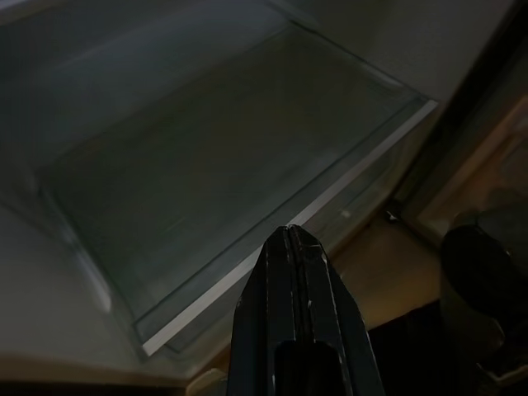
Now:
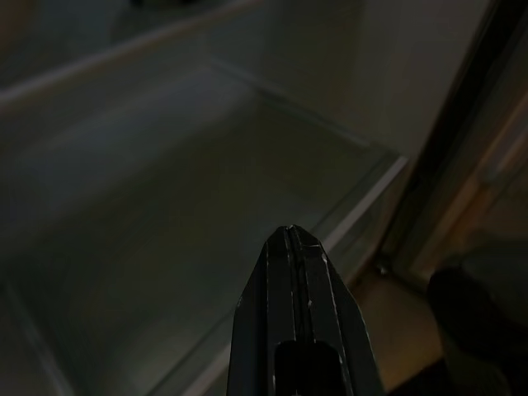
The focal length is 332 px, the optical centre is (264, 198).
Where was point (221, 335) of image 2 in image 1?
[240, 249]
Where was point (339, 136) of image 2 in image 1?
[369, 75]
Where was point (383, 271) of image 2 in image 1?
[392, 218]
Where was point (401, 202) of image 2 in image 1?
[421, 149]
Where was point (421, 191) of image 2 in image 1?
[444, 140]
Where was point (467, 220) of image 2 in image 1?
[485, 172]
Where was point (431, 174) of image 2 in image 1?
[457, 122]
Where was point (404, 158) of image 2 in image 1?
[433, 103]
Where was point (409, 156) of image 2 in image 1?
[438, 101]
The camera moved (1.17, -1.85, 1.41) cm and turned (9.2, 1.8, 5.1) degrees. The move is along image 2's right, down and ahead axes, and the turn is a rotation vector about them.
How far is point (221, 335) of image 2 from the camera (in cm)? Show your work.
Same point in image 1: (240, 249)
Lens distortion: small
Without the rotation = (240, 249) rotated by (-9.2, -1.8, -5.1) degrees = (236, 308)
Parallax in y = 308 − 335 = -27 px
Pixels from centre = 308 − 198 = 110 px
Depth = (focal length × move down − pixels from centre × move ahead) ÷ parallax = (332 × (-1.85) − 110 × 1.41) ÷ (-27) = (-614.2 − 155.1) ÷ (-27) = -769.3 ÷ (-27) = 28.5 cm
